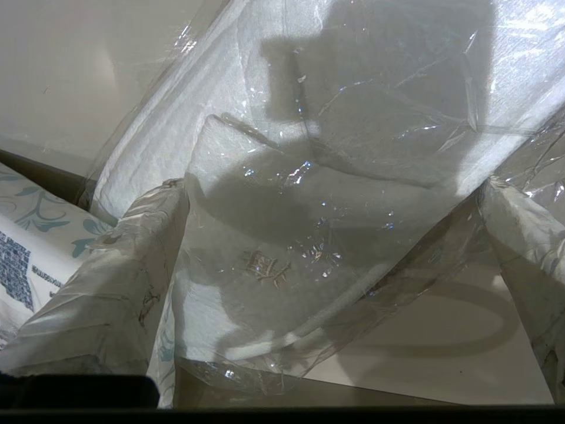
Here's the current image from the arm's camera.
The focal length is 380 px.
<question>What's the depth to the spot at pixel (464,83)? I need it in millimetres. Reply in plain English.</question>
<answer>The z-distance from the camera to the spot at pixel (464,83) is 100 mm.</answer>
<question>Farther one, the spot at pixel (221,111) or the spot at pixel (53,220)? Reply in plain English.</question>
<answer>Depth comparison of the spot at pixel (221,111) and the spot at pixel (53,220): the farther is the spot at pixel (53,220).</answer>
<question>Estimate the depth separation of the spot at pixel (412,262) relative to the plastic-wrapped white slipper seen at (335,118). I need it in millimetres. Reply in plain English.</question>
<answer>The spot at pixel (412,262) sits deeper in the scene than the plastic-wrapped white slipper seen at (335,118), by 48 mm.</answer>
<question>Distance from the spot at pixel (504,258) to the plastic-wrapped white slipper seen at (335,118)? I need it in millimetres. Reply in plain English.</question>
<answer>The straight-line distance between the plastic-wrapped white slipper seen at (335,118) and the spot at pixel (504,258) is 61 mm.</answer>
